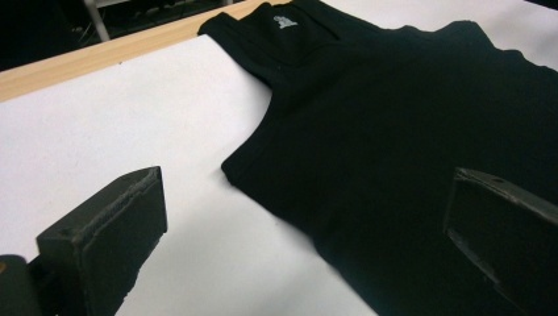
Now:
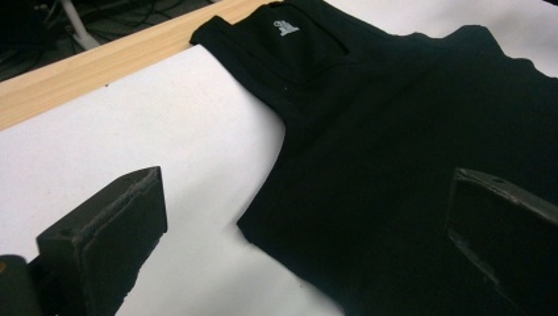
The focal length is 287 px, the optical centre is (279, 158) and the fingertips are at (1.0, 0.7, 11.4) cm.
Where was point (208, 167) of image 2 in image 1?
[201, 127]
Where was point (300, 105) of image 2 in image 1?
[290, 80]
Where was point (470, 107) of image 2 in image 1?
[455, 87]
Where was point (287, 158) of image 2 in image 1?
[272, 118]
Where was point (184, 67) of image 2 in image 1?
[190, 51]
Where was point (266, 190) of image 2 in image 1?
[251, 144]
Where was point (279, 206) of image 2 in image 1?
[261, 156]
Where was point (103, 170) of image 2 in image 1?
[109, 126]
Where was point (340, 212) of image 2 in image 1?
[319, 165]
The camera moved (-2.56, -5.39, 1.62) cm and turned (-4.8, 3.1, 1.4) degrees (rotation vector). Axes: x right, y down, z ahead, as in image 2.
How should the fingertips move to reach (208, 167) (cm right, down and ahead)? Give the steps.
Same point in image 1: (201, 127)
Lens distortion: small
Corrected for the turn = (201, 127) rotated by (4.8, -3.1, -1.4) degrees = (182, 104)
Parallax in y = 104 - 167 = -63 px
Pixels from centre = 104 - 158 = -54 px
Depth = (focal length · move down - pixels from centre · move ahead) / parallax = (287 · (-5.39) - (-54) · 1.62) / (-63) = (-1546.93 - (-87.48)) / (-63) = -1459.45 / (-63) = 23.2 cm
Right of the camera = (x - centre x) · depth / focal length = (208 - 279) · 23.2 / 287 = -5.7 cm
Down from the camera = (y - centre y) · depth / focal length = (167 - 158) · 23.2 / 287 = 0.7 cm
Offset = (right, down, depth) - fingertips = (-5.7, 0.7, 23.2) - (1.0, 0.7, 11.4) = (-6.7, 0.0, 11.8) cm
Between the fingers? no
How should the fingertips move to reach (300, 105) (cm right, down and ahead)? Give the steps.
Same point in image 1: (290, 80)
Lens distortion: small
Corrected for the turn = (290, 80) rotated by (4.8, -3.1, -1.4) degrees = (272, 53)
Parallax in y = 53 - 105 = -52 px
Pixels from centre = 53 - 158 = -105 px
Depth = (focal length · move down - pixels from centre · move ahead) / parallax = (287 · (-5.39) - (-105) · 1.62) / (-52) = (-1546.93 - (-170.1)) / (-52) = -1376.83 / (-52) = 26.5 cm
Right of the camera = (x - centre x) · depth / focal length = (300 - 279) · 26.5 / 287 = 1.9 cm
Down from the camera = (y - centre y) · depth / focal length = (105 - 158) · 26.5 / 287 = -4.9 cm
Offset = (right, down, depth) - fingertips = (1.9, -4.9, 26.5) - (1.0, 0.7, 11.4) = (0.9, -5.6, 15.1) cm
Between the fingers? no
